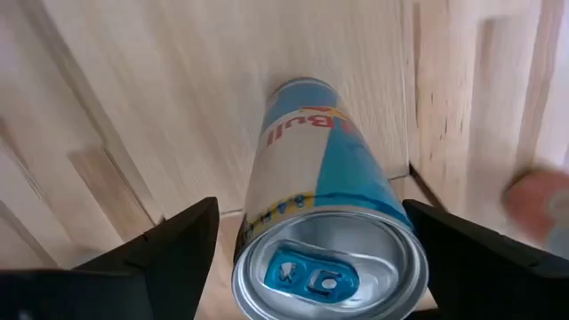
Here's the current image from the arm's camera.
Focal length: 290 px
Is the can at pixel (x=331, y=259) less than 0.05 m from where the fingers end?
Yes.
